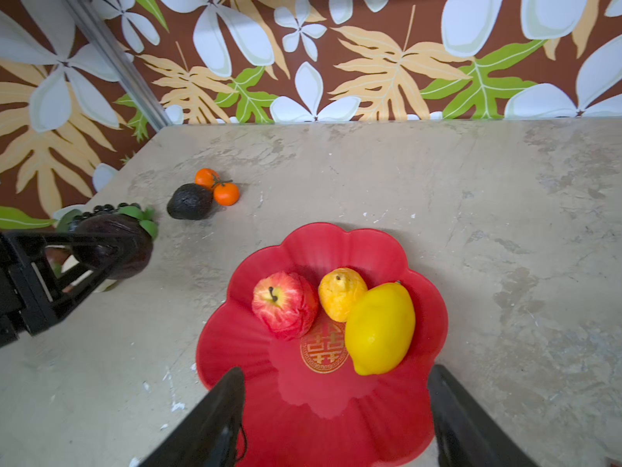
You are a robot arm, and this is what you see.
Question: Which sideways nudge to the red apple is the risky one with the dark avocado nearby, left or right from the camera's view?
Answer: left

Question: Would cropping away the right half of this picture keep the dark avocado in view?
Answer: yes

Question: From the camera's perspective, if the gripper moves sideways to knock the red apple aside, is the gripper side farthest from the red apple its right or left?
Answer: right

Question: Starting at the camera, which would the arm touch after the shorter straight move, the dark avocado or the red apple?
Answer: the red apple

